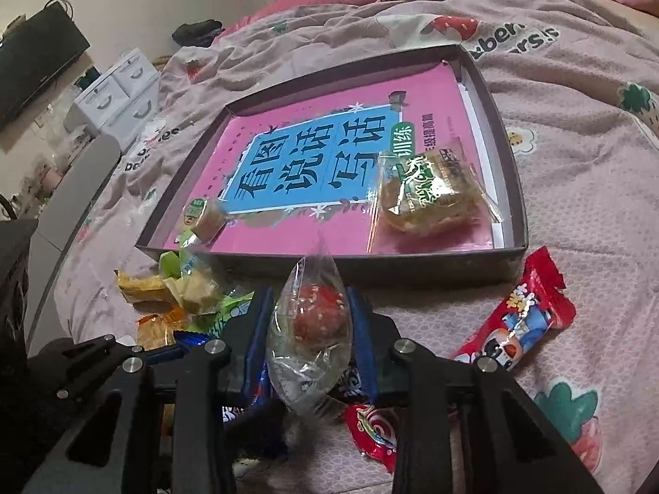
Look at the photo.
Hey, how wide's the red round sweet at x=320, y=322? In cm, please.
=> 1.9
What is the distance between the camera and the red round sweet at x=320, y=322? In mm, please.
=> 99
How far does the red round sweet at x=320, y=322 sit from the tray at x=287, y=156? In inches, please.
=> 7.2
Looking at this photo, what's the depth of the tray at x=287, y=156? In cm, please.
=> 25.3
